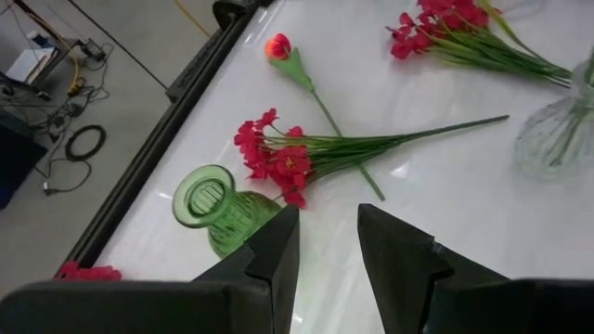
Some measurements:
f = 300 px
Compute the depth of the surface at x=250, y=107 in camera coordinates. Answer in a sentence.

The camera is separated from the surface at x=250, y=107 by 44.4 centimetres.

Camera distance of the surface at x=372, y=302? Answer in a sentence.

Judging by eye, the surface at x=372, y=302 is 27.5 centimetres from the camera.

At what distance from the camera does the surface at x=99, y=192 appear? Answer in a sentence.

Measured from the camera, the surface at x=99, y=192 is 169.5 centimetres away.

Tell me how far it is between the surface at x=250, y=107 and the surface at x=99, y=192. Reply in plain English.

Straight-line distance, the surface at x=250, y=107 to the surface at x=99, y=192: 165.6 centimetres.

